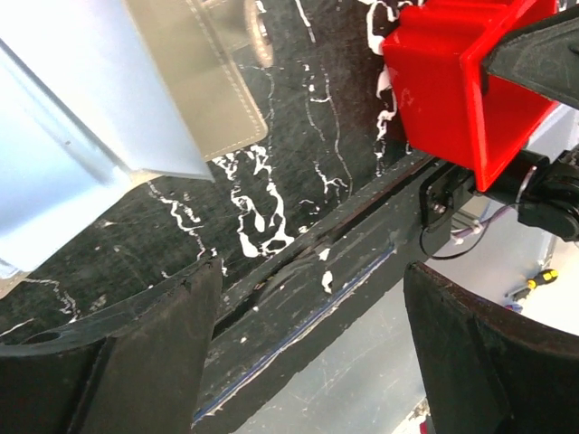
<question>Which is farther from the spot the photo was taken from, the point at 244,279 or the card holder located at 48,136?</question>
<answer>point at 244,279</answer>
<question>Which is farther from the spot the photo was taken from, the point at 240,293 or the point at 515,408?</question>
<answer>point at 240,293</answer>
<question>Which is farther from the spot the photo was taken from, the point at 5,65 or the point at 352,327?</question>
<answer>point at 352,327</answer>
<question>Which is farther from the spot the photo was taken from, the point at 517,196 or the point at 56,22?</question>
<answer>point at 517,196</answer>
